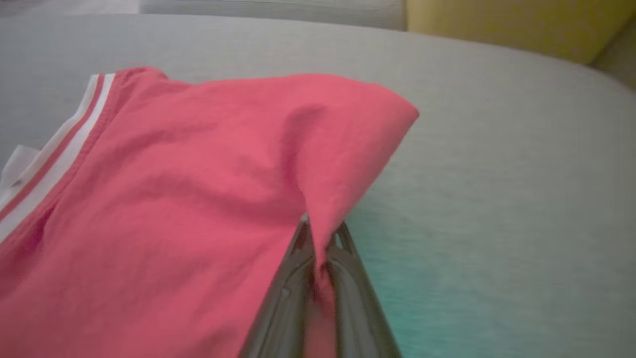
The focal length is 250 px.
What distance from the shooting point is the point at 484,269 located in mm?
145

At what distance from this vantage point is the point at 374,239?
150 mm

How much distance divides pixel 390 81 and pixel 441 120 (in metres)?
0.067

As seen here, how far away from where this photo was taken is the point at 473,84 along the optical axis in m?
0.255

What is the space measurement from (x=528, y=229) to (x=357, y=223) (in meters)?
0.116

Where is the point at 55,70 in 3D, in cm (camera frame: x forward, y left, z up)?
(22.9, 26.3, 12.8)

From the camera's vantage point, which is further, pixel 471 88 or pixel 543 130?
pixel 471 88

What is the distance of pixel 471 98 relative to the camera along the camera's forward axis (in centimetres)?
24.0

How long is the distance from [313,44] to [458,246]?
0.265 metres

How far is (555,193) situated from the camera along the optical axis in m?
0.178

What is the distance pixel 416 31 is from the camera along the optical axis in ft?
1.342

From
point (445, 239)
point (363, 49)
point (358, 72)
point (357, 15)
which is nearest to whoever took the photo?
point (445, 239)

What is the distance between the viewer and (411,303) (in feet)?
0.440

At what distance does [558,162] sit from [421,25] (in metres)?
0.327

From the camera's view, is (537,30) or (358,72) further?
(537,30)

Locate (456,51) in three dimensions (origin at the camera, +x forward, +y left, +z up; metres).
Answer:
(0.302, -0.174, 0.185)

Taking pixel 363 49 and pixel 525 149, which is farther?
pixel 363 49

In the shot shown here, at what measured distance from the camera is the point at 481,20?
0.361 metres

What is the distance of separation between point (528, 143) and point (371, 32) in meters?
0.236

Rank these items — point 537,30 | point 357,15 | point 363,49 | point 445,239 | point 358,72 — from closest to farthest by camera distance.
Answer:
point 445,239
point 358,72
point 363,49
point 537,30
point 357,15

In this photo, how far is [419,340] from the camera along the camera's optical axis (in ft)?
0.413

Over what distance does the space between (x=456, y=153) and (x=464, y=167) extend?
0.014 meters

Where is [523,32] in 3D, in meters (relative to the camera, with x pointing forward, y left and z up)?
(0.364, -0.320, 0.260)
